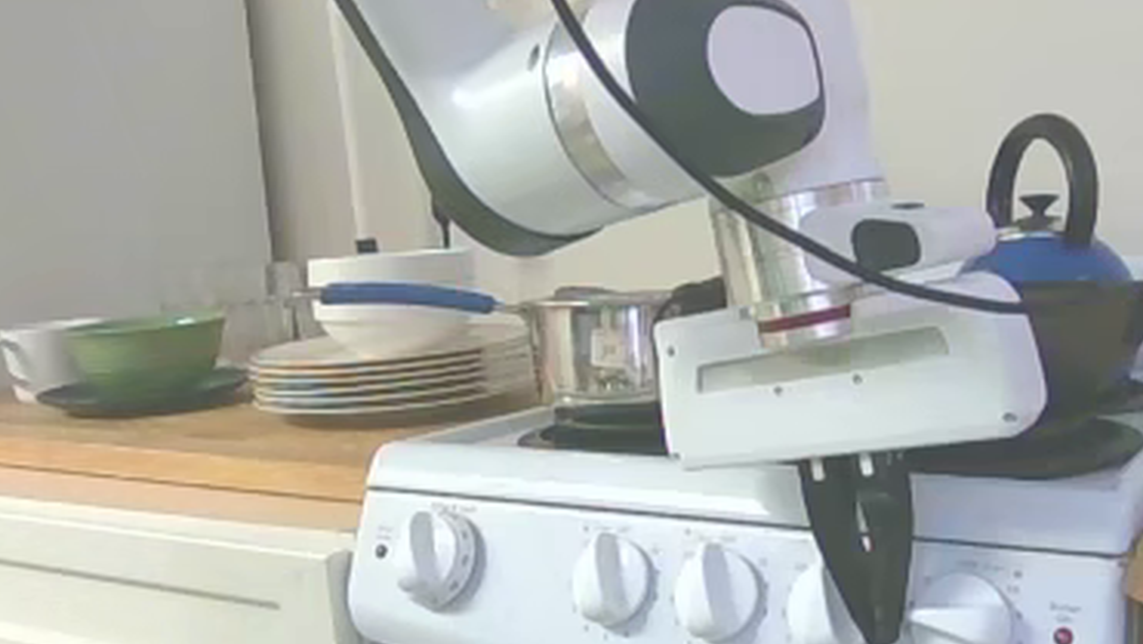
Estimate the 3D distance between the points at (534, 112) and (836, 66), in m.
0.142
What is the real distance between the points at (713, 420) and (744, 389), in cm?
2.6
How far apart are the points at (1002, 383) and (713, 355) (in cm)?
15.7
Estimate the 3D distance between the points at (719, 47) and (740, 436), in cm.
21.1
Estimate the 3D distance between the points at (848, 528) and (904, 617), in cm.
5.3
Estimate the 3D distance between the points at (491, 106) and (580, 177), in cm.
5.2
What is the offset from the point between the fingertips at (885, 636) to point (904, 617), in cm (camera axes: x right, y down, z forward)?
0.9, -1.0, -0.4
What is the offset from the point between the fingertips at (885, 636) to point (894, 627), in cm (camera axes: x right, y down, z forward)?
0.3, -0.7, -1.2
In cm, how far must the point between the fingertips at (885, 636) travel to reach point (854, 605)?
2.4
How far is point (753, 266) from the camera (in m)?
0.560
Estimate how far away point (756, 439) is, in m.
0.607
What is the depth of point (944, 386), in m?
0.545
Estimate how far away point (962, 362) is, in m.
0.538
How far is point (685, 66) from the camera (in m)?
0.466
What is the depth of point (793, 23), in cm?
50.8
